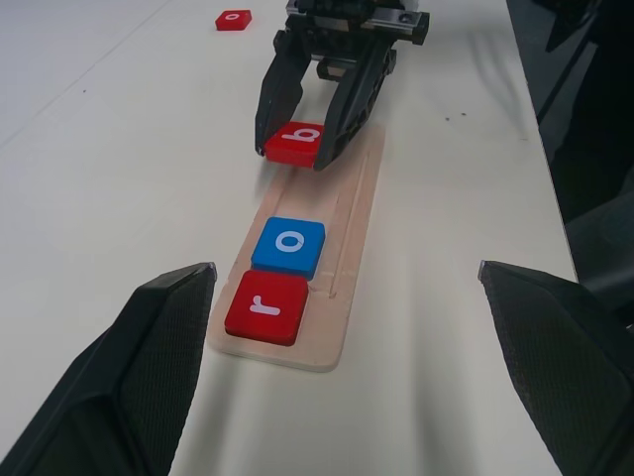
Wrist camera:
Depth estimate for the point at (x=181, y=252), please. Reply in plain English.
8.0 inches or so.

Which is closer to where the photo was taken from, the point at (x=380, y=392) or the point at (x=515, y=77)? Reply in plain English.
The point at (x=380, y=392).

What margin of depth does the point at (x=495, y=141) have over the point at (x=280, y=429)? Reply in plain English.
3.7 inches.

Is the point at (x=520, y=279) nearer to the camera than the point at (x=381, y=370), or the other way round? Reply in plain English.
Going with the point at (x=520, y=279).

